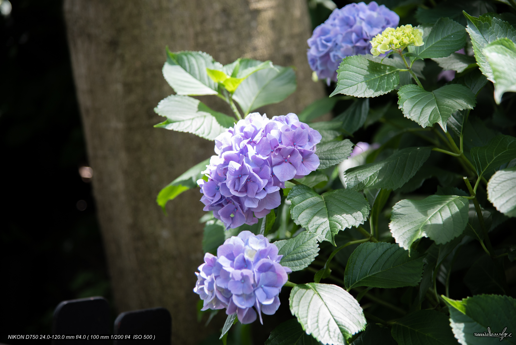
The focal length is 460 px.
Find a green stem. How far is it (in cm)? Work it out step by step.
Pixel: (480, 217)
Opposite edges: (466, 177), (493, 256)
Span in the image = sqrt((493 - 466)**2 + (256 - 177)**2) = 83 px
True span ~ 10.2 cm
Distance = focal length * true span / span in the image = 460 * 10.2 / 83 = 56.5 cm
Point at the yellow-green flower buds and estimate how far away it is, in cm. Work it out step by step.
Pixel: (396, 39)
Opposite edges: (372, 45), (422, 32)
Span in the image = sqrt((422 - 372)**2 + (45 - 32)**2) = 52 px
True span ~ 6.5 cm
Distance = focal length * true span / span in the image = 460 * 6.5 / 52 = 57.5 cm
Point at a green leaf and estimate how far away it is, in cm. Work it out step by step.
Pixel: (387, 170)
Opposite edges: (347, 184), (431, 151)
Span in the image = sqrt((431 - 347)**2 + (184 - 151)**2) = 90 px
True span ~ 11.7 cm
Distance = focal length * true span / span in the image = 460 * 11.7 / 90 = 59.8 cm
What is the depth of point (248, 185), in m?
0.520
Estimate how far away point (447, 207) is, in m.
0.523
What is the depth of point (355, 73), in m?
0.582
